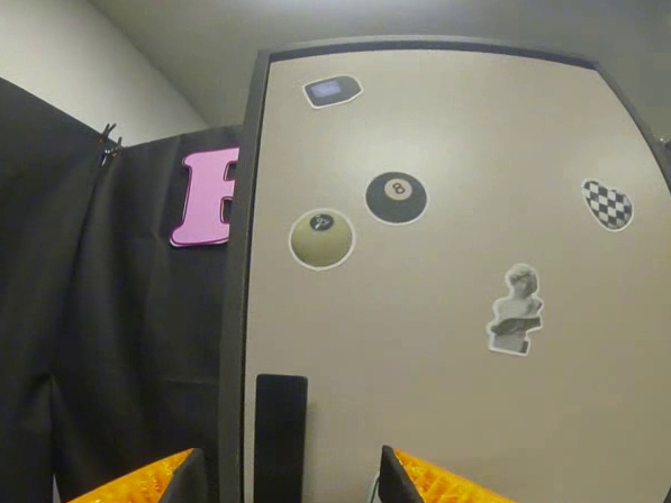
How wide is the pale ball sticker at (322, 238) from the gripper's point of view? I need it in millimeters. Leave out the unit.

48

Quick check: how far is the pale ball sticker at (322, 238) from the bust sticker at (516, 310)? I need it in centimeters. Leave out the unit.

14

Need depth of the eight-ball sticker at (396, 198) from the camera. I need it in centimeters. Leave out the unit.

24

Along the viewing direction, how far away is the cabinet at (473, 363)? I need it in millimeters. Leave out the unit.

204

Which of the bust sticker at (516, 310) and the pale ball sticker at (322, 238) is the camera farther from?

pale ball sticker

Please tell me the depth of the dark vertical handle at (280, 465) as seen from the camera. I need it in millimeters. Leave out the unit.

193

